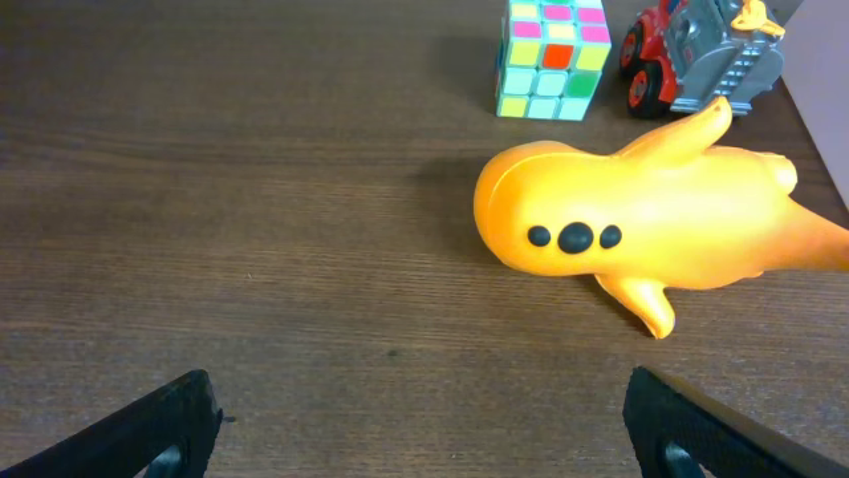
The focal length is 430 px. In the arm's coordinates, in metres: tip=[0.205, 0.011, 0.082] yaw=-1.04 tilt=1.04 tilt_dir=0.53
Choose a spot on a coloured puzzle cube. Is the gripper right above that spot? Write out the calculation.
Coloured puzzle cube: at (553, 56)
Going straight down, the gripper lands at: (419, 451)
Offset right in the picture ≈ 0.073 m
Offset up in the picture ≈ 0.198 m
Picture right, in the arm's axes = (cos(yaw), sin(yaw)) = (cos(-1.04), sin(-1.04)) = (0.506, -0.862)
Picture up, in the arm's axes = (-sin(yaw), cos(yaw)) = (0.862, 0.506)
Move = offset right × picture right + offset up × picture up = 0.073 × (0.506, -0.862) + 0.198 × (0.862, 0.506) = (0.208, 0.037) m
New position = tip + move = (0.205, 0.011) + (0.208, 0.037) = (0.413, 0.048) m
Distance to move = √(0.208² + 0.037²) = 0.211 m
Lined up (within 0.02 m)? 0.211 ≥ 0.02, so no
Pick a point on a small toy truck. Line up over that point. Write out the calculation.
Small toy truck: at (697, 53)
Going straight down, the gripper lands at: (419, 451)
Offset right in the picture ≈ 0.146 m
Offset up in the picture ≈ 0.188 m
Picture right, in the arm's axes = (cos(yaw), sin(yaw)) = (cos(-1.04), sin(-1.04)) = (0.506, -0.862)
Picture up, in the arm's axes = (-sin(yaw), cos(yaw)) = (0.862, 0.506)
Move = offset right × picture right + offset up × picture up = 0.146 × (0.506, -0.862) + 0.188 × (0.862, 0.506) = (0.236, -0.031) m
New position = tip + move = (0.205, 0.011) + (0.236, -0.031) = (0.441, -0.020) m
Distance to move = √(0.236² + (-0.031)²) = 0.238 m
Lined up before the move (within 0.02 m)? 0.238 ≥ 0.02, so no
